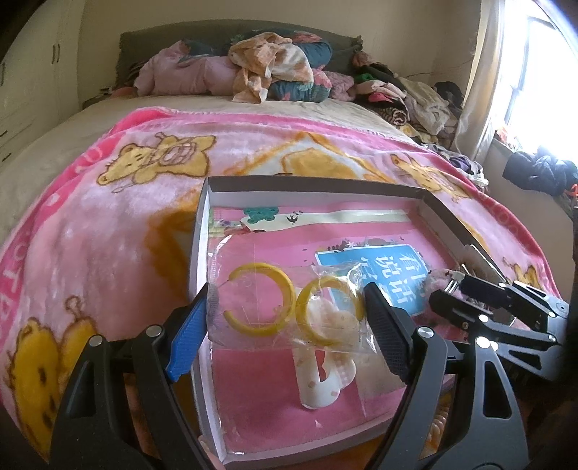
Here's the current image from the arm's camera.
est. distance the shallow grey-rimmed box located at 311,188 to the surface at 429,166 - 46.7 centimeters
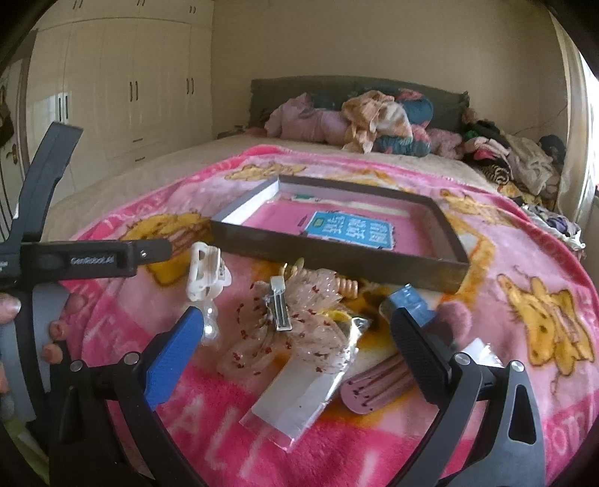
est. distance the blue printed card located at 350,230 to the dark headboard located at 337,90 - 202.9 centimeters
